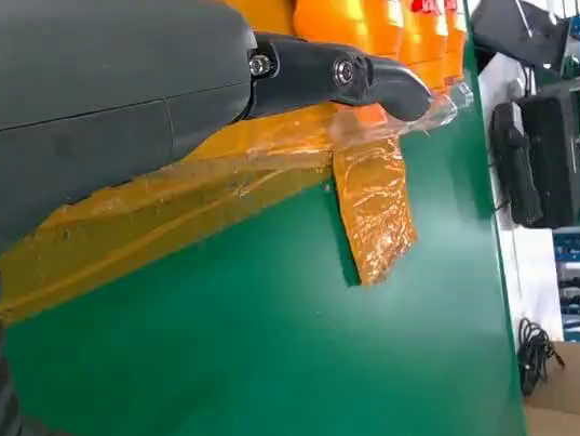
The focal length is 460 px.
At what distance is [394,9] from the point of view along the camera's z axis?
33.7cm

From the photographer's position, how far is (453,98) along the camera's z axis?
45.0 cm

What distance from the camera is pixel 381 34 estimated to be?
33.2 cm

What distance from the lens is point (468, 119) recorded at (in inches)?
28.32

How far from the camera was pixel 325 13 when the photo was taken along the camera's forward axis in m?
0.322

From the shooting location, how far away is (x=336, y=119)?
366 mm

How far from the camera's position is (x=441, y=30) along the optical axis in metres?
0.394
